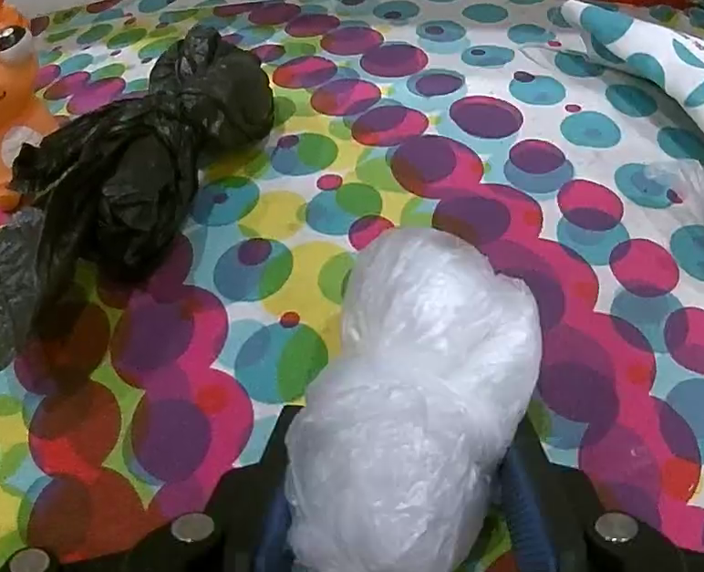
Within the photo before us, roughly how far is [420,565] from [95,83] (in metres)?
0.270

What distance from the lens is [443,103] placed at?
212 mm

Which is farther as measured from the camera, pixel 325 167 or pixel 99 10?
pixel 99 10

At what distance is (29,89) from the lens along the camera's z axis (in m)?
0.187

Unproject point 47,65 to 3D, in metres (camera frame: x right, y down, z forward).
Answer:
(-0.183, -0.128, 0.279)

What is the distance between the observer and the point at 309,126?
0.689ft

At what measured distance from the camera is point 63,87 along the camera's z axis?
0.846 feet

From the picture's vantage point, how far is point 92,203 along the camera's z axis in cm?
14.6

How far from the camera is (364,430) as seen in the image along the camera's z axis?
0.294 feet

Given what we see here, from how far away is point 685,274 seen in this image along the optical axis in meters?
0.151

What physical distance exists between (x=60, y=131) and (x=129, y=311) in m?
0.063

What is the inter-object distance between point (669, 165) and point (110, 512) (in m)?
0.214

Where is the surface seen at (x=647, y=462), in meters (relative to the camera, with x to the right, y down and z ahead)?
(0.071, 0.043, 0.117)

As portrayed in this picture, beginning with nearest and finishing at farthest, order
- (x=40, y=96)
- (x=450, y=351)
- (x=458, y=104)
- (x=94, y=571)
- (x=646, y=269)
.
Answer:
(x=94, y=571) → (x=450, y=351) → (x=646, y=269) → (x=458, y=104) → (x=40, y=96)

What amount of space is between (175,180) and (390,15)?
169mm

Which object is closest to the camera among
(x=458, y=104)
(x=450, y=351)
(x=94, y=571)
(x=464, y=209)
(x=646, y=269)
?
(x=94, y=571)

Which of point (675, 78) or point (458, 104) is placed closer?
point (675, 78)

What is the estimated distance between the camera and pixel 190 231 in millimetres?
180

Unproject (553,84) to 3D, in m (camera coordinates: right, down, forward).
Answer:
(0.085, -0.087, 0.218)

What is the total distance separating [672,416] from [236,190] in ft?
0.504

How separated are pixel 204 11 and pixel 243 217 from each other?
0.609 feet

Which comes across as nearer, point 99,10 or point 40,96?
point 40,96

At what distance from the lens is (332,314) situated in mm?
154
